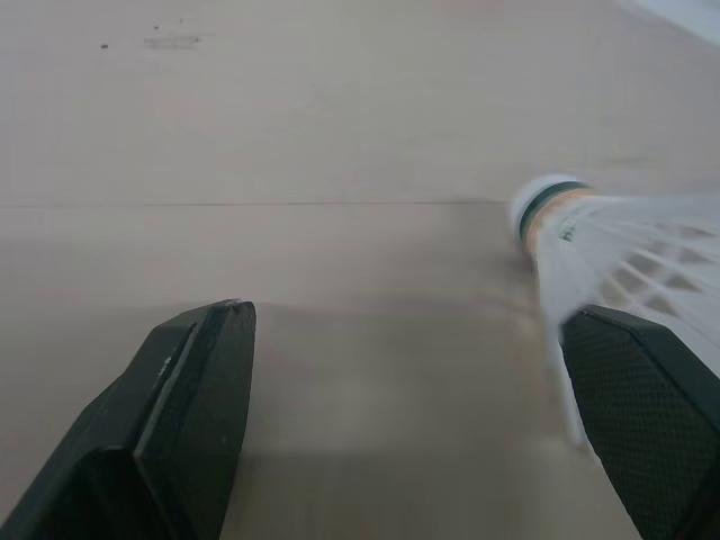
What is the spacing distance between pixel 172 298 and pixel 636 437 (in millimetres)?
100

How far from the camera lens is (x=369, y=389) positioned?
0.321 ft

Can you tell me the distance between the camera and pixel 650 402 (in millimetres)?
67

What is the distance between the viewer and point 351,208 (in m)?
0.14

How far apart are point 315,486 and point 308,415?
0.01m

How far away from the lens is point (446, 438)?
0.09 m

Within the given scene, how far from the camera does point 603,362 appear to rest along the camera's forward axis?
0.08 metres

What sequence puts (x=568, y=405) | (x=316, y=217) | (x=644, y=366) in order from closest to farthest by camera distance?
(x=644, y=366) < (x=568, y=405) < (x=316, y=217)

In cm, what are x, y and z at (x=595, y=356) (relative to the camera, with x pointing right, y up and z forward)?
(4.3, -1.5, 8.1)

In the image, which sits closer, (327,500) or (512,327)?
(327,500)

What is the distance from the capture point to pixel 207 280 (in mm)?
113

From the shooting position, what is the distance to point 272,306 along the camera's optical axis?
10.9cm

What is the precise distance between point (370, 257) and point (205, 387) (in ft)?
0.21

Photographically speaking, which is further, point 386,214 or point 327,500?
point 386,214

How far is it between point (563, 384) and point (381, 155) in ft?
0.32

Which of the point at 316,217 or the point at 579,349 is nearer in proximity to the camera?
the point at 579,349

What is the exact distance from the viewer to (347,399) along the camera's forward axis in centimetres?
9.6

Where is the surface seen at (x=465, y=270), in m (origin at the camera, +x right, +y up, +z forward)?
(0.029, 0.001, 0.124)

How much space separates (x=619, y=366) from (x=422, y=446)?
4.1cm

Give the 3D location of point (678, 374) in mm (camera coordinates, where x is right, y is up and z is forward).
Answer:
(47, -15, 64)

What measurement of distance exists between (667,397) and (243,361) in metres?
0.07

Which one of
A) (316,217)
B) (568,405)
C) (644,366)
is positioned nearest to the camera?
(644,366)

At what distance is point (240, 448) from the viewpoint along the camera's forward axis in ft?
0.26
